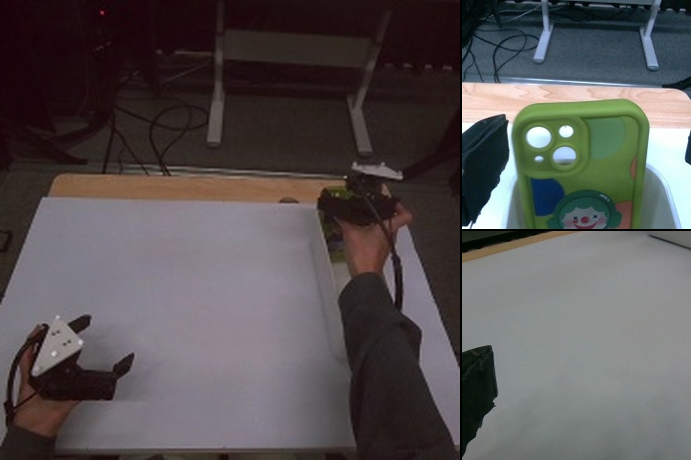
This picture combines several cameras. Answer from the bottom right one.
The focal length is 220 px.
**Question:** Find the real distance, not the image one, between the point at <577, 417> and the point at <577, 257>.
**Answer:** 291 millimeters

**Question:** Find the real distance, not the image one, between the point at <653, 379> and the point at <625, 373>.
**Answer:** 24 millimeters

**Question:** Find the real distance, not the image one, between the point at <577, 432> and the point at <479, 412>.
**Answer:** 98 millimeters

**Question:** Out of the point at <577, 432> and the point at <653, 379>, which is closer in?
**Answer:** the point at <577, 432>

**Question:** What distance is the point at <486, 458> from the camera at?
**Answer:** 149 millimeters

